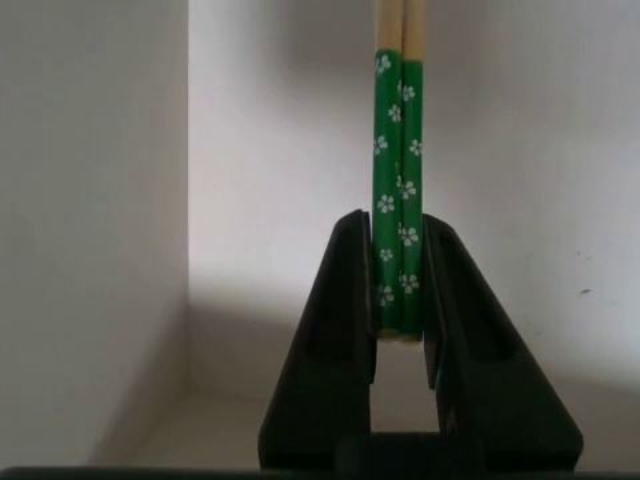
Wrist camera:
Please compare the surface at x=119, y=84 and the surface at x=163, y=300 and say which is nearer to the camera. the surface at x=119, y=84
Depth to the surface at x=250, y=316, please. roughly 258 millimetres
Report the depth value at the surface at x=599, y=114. roughly 172 millimetres
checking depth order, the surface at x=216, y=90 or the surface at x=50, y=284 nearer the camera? the surface at x=50, y=284
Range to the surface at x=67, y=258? roughly 156 millimetres
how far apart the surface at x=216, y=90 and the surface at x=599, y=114 roughly 168 millimetres
